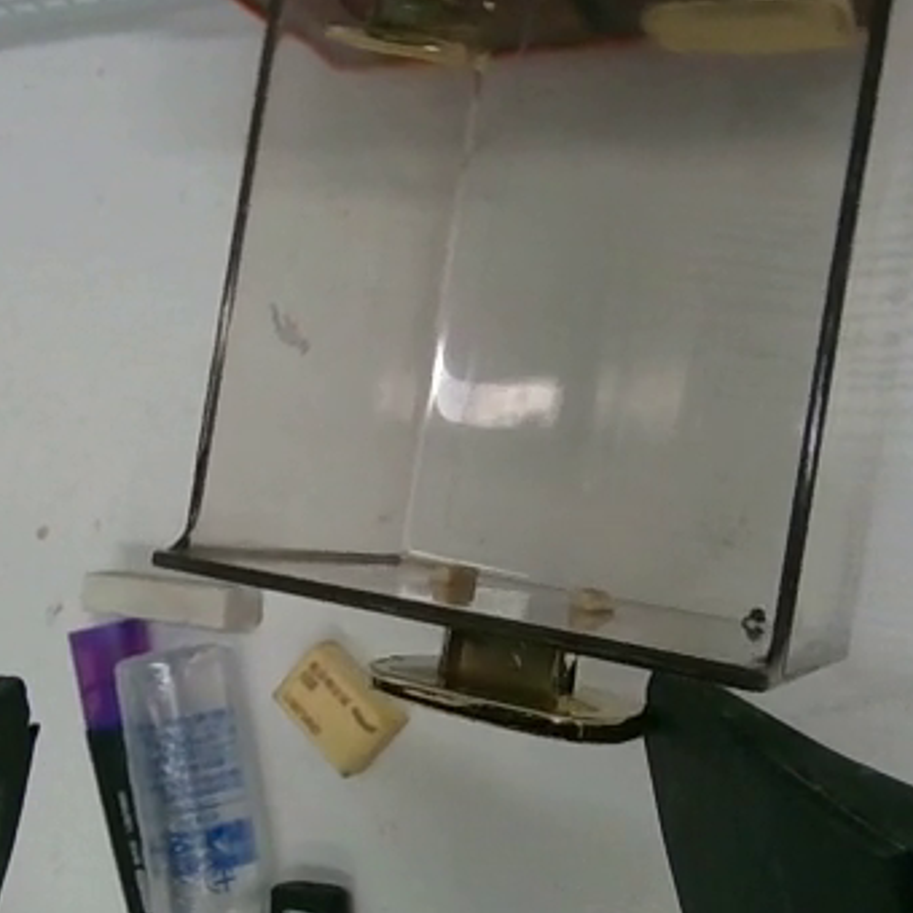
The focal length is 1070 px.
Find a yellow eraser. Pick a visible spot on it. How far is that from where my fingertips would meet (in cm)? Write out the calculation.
Where the fingertips would meet: pixel (335, 693), depth: about 14.9 cm
Yellow eraser: pixel (328, 696), depth: about 29.4 cm
Ahead = object depth - fingertip depth = 29.4 - 14.9 = 14.5 cm
Right of the fingertips: about -0.7 cm
Down from the fingertips: about 2.0 cm
Distance = sqrt(ahead^2 + right^2 + down^2) = sqrt(14.5^2 + (-0.7)^2 + 2.0^2) = 14.7 cm
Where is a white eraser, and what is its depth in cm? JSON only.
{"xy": [138, 594], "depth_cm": 32.0}
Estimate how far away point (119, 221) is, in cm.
34.0
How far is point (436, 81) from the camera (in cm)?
28.6
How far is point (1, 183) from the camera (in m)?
0.365
